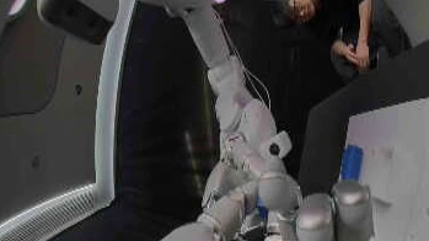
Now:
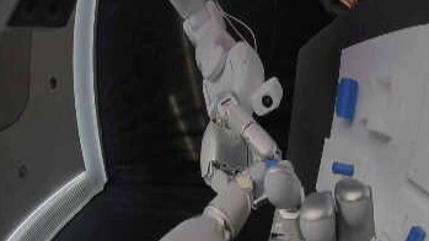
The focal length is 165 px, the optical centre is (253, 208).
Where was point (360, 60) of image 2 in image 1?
[366, 129]
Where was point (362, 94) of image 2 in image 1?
[366, 160]
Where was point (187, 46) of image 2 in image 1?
[208, 93]
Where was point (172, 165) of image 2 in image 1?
[180, 200]
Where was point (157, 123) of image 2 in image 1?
[171, 156]
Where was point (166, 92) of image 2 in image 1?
[183, 128]
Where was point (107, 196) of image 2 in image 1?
[113, 212]
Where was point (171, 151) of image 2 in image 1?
[180, 186]
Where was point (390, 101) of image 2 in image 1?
[391, 170]
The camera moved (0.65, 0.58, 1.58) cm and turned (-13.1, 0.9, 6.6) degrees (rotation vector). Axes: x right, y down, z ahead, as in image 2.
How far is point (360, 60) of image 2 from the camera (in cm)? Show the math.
Same point in image 1: (366, 129)
Lens distortion: too large to triangulate
Depth by eye ≈ 21.5 cm
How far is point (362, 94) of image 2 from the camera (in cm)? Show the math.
Same point in image 1: (366, 160)
Lens distortion: too large to triangulate
Depth by eye ≈ 22.6 cm
